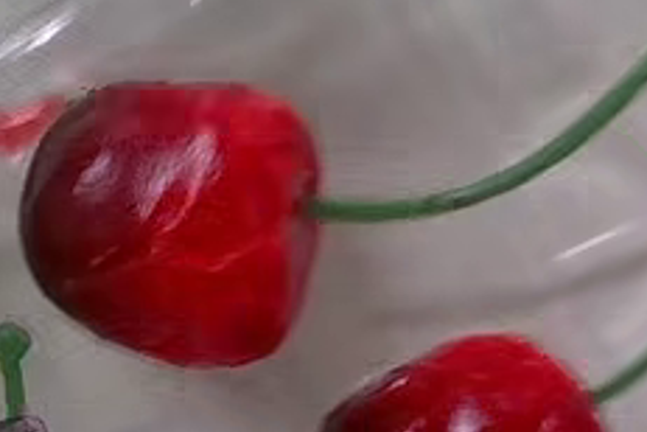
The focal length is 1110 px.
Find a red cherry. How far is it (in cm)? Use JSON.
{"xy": [166, 234], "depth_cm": 10.6}
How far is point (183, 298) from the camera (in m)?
0.108
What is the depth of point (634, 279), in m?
0.123
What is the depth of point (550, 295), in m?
0.123
